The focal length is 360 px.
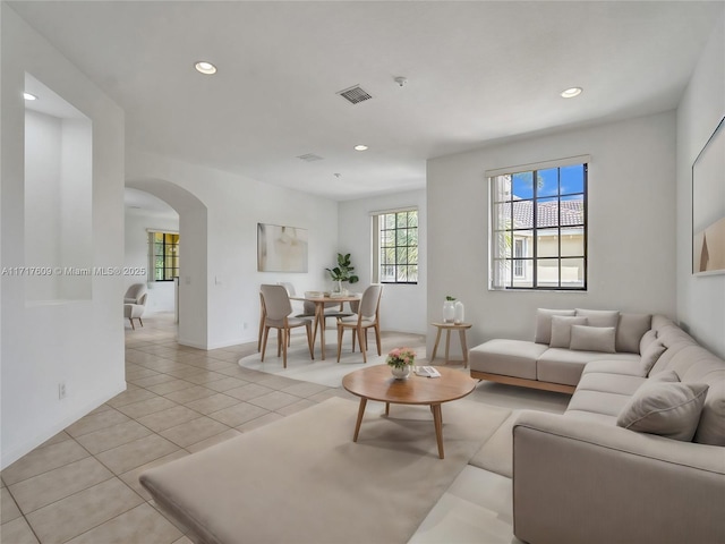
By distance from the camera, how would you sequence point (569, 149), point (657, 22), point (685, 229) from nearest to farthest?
point (657, 22), point (685, 229), point (569, 149)

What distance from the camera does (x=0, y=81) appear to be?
6.98 ft

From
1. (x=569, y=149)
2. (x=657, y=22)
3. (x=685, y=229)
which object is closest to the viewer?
(x=657, y=22)

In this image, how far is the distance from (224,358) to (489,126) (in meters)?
4.37

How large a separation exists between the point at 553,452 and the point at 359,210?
6.68 meters

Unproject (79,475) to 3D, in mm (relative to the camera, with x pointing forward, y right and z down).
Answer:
(2098, -1632, 1174)

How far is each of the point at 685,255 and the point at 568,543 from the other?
2881mm

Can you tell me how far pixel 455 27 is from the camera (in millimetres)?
2318

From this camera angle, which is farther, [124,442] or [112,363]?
[112,363]

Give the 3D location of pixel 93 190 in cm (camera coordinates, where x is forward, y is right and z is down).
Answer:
(312, -231, -69)

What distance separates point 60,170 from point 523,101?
4.17 metres

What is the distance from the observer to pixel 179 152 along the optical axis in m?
4.78

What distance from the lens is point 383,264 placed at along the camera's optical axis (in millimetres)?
7539

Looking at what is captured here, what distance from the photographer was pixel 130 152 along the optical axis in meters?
4.57

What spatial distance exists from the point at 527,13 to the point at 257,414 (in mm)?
3380

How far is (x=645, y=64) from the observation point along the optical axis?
2730 millimetres

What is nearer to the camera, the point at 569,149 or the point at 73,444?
the point at 73,444

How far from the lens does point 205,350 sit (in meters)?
5.48

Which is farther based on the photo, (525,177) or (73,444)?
(525,177)

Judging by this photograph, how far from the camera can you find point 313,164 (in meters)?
5.38

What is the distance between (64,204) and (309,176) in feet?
11.4

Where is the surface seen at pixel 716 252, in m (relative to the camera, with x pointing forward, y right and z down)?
(2.17, 2.11, -0.12)

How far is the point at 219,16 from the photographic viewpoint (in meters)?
2.23
